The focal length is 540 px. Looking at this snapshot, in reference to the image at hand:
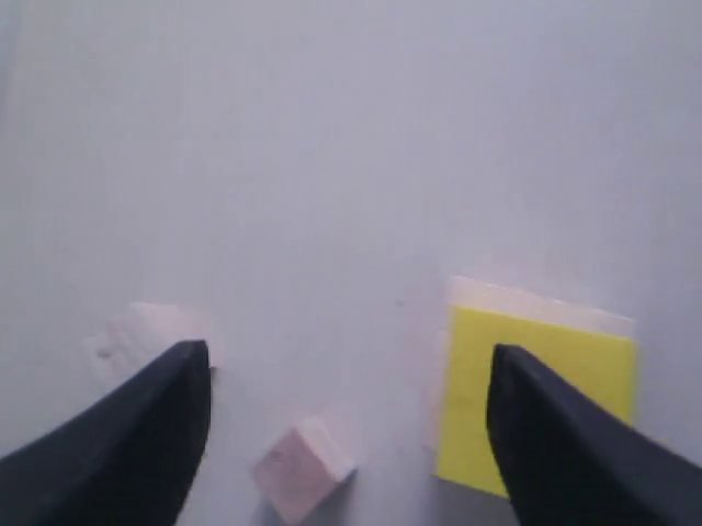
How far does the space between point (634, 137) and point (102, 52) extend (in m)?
0.379

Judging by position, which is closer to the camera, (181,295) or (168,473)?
(168,473)

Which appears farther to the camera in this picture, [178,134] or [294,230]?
[178,134]

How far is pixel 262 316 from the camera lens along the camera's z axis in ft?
1.171

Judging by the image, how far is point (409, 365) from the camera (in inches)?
12.95

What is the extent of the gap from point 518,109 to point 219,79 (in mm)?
208

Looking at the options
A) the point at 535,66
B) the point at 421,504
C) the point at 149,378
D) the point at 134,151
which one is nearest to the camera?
the point at 149,378

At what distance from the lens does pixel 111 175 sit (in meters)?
0.402

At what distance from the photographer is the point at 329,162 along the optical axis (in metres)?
0.362

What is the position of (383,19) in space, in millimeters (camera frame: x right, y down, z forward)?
(23, -149, 367)

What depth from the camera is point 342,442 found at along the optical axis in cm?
33.1

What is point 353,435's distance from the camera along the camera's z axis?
1.083ft

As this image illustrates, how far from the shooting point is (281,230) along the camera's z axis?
363 mm

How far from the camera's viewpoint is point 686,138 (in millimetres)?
312

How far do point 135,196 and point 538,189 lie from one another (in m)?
0.277

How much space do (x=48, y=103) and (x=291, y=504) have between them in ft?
1.136

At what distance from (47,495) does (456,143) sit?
1.025 ft

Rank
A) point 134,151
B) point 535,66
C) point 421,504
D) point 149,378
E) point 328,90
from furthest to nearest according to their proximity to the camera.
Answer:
point 134,151
point 328,90
point 535,66
point 421,504
point 149,378

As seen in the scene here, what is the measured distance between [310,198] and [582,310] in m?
0.186

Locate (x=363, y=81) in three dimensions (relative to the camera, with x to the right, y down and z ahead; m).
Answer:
(0.010, -0.106, 0.364)

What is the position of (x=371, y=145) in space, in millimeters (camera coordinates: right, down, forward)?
(15, -62, 357)

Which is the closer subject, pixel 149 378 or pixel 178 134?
pixel 149 378

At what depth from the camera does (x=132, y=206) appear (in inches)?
15.50
